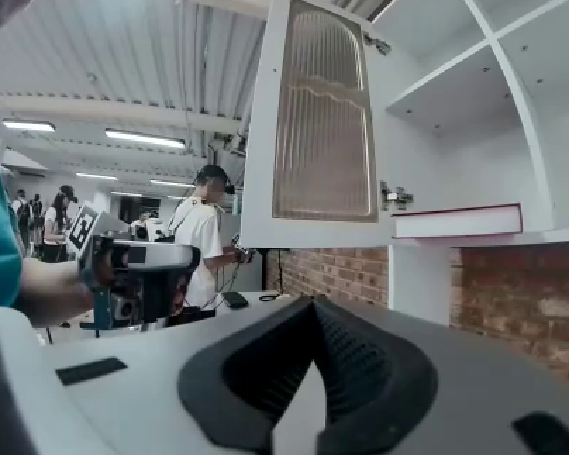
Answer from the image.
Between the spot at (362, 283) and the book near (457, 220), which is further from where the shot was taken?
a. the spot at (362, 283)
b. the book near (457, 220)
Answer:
a. the spot at (362, 283)
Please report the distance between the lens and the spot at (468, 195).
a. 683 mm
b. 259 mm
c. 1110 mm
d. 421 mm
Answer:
d. 421 mm
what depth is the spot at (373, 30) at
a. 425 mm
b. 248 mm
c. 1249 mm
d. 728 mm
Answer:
a. 425 mm
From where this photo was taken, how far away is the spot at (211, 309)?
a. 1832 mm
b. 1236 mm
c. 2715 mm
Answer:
b. 1236 mm
